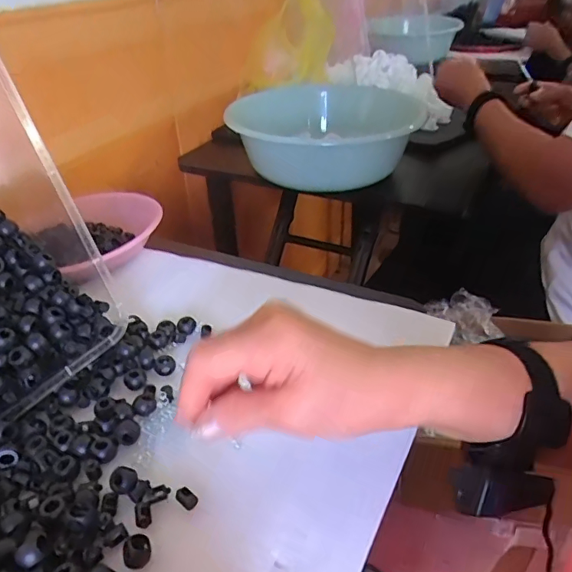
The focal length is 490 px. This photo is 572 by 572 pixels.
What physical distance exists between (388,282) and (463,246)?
0.175m

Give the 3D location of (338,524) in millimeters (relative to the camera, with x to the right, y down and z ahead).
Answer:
(32, 148, 304)

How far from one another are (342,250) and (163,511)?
62.4cm

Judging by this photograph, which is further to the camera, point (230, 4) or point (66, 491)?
point (230, 4)

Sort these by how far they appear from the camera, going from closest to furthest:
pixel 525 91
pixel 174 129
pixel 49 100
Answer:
pixel 49 100 < pixel 174 129 < pixel 525 91

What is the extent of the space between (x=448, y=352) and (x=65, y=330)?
0.298 meters

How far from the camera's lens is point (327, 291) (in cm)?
47.9

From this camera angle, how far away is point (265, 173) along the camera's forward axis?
2.429 feet

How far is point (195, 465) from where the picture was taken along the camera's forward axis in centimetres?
33.3

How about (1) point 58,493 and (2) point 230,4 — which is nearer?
(1) point 58,493

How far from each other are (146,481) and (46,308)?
17.4 centimetres

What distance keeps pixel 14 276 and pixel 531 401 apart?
40.5 cm

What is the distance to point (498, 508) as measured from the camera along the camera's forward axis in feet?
1.041

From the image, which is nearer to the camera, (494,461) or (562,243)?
(494,461)

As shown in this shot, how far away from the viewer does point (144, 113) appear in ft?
2.631

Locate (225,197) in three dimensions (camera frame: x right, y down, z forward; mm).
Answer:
(-108, -156, 868)

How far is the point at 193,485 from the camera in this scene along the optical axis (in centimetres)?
32.3

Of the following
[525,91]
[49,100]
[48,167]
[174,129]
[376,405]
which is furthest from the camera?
[525,91]

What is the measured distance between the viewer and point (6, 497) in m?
0.319

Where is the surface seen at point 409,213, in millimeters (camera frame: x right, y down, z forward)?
(206, -121, 820)

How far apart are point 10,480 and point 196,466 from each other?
0.406ft

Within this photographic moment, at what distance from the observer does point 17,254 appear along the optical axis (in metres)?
0.422

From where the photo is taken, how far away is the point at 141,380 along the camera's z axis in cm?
40.1
